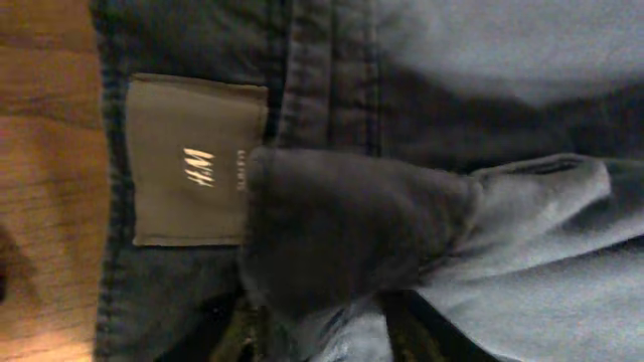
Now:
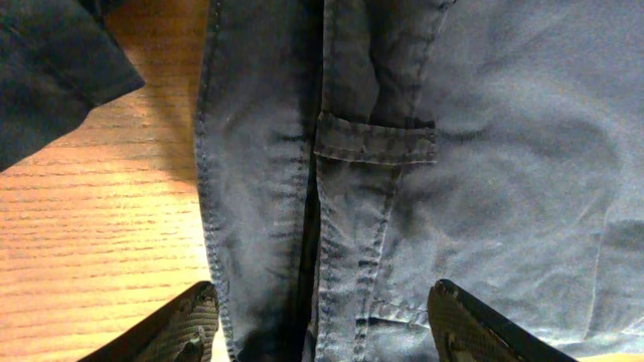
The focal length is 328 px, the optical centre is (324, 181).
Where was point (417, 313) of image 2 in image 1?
out of view
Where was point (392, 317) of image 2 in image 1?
out of view
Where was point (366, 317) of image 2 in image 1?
out of view
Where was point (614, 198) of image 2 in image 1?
out of view
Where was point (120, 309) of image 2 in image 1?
out of view
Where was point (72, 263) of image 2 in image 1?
out of view
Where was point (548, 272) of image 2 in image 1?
out of view
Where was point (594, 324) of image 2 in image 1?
out of view
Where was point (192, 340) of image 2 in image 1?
on the gripper
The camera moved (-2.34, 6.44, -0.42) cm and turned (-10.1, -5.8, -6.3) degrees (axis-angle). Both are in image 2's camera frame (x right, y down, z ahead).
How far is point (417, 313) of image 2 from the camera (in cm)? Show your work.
Match in image 1: out of view, so can't triangulate
Depth ~ 13.0 cm
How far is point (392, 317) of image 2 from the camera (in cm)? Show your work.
Match in image 1: out of view, so can't triangulate
Depth ~ 12.8 cm
